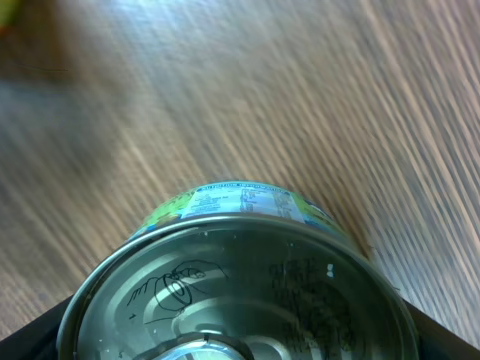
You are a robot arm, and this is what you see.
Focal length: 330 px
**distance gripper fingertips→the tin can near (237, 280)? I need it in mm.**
32 mm

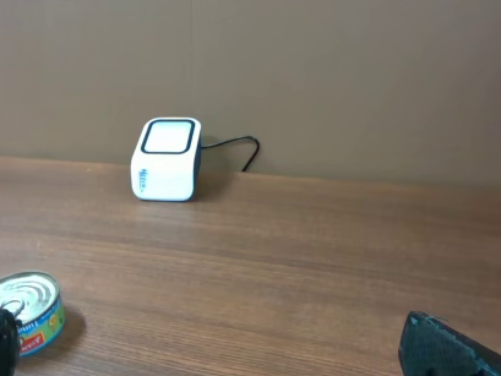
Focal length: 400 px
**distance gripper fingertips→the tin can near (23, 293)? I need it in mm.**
305 mm

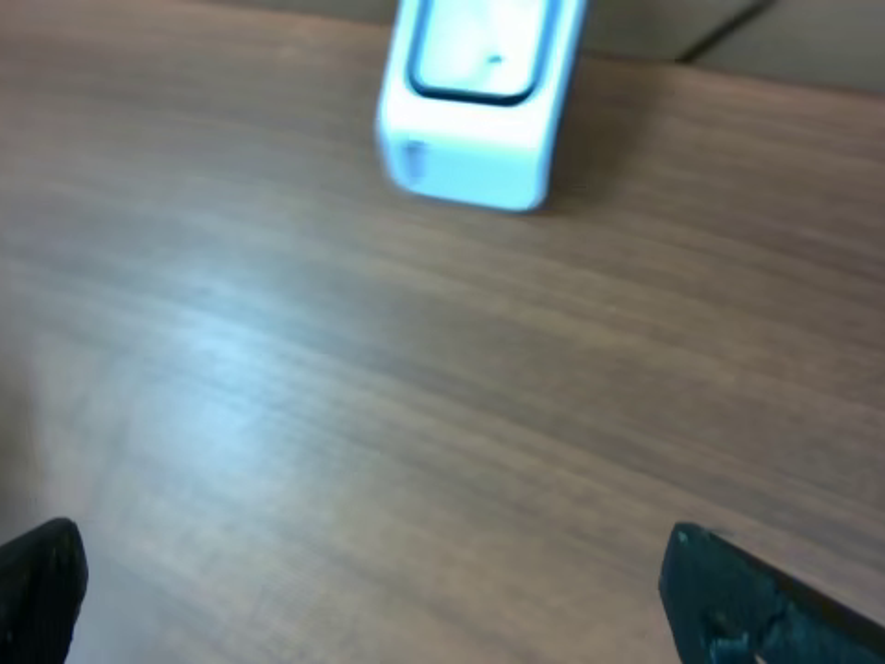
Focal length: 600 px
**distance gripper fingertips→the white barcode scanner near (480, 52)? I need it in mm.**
274 mm

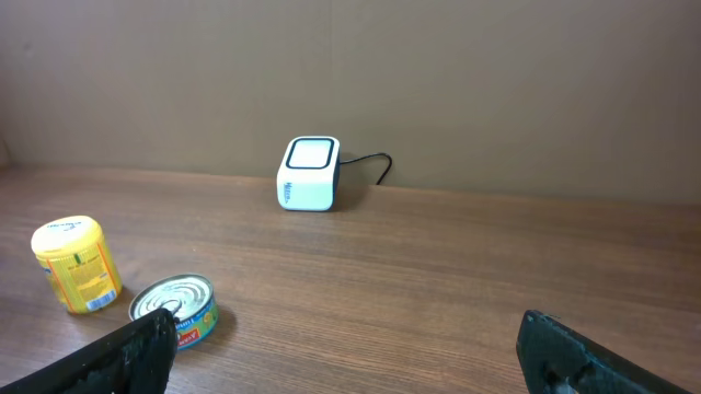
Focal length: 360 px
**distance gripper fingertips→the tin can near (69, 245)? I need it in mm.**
358 mm

